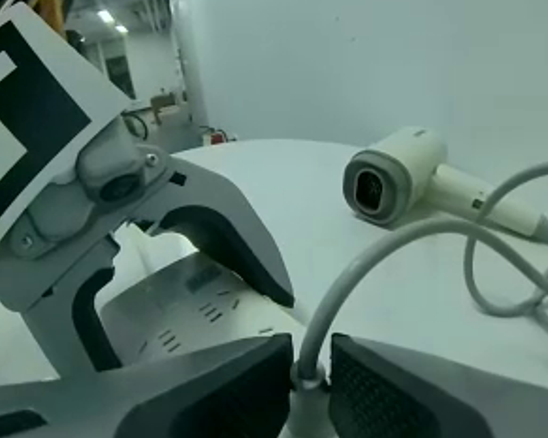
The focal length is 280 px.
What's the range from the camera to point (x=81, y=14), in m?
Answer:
The depth is 3.275 m.
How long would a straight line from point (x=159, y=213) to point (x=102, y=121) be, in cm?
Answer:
Approximately 5.4 cm.
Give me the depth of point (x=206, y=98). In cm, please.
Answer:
That's 223.3 cm.
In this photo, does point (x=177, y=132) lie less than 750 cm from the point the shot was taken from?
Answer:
yes
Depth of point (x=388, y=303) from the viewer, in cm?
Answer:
Maybe 18.9 cm.
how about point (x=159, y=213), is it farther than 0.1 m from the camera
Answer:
yes
